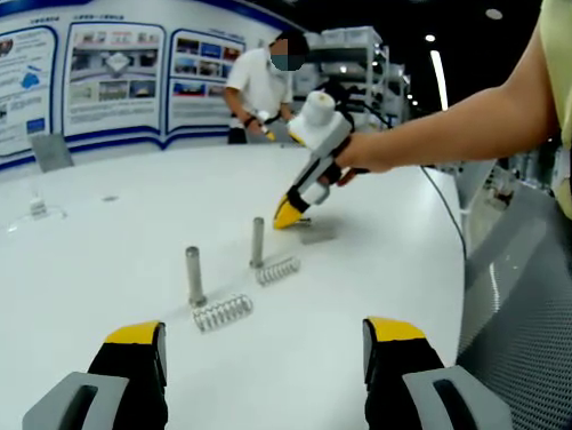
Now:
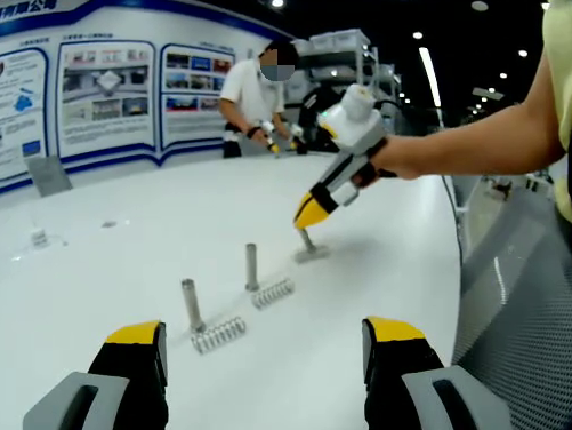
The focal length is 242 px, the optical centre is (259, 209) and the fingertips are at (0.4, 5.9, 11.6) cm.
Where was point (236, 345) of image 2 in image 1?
[239, 326]
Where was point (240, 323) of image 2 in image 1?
[244, 301]
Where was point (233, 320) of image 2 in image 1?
[237, 298]
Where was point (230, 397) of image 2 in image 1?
[231, 379]
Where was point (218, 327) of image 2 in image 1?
[222, 304]
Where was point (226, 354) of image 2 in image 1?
[228, 335]
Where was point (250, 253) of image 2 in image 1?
[257, 227]
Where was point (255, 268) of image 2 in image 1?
[261, 244]
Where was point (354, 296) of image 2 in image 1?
[356, 282]
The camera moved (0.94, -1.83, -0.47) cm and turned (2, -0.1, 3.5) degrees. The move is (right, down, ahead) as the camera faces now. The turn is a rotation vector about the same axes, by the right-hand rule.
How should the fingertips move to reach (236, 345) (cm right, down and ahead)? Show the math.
Same point in image 1: (239, 326)
Lens distortion: too large to triangulate
Depth by eye ≈ 19.6 cm
Right of the camera ≈ -2.1 cm
Down from the camera ≈ 12.5 cm
From the fingertips = (right, down, depth) - fingertips = (-2.1, 12.5, 19.6) - (0.4, 5.9, 11.6) = (-2.5, 6.6, 8.0) cm
Would closing now pinch that exact spot? no
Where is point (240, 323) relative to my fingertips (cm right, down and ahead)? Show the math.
Same point in image 1: (244, 301)
Lens distortion: too large to triangulate
Depth by eye ≈ 21.6 cm
Right of the camera ≈ -1.9 cm
Down from the camera ≈ 11.0 cm
From the fingertips = (right, down, depth) - fingertips = (-1.9, 11.0, 21.6) - (0.4, 5.9, 11.6) = (-2.3, 5.1, 10.0) cm
Would closing now pinch that exact spot? no
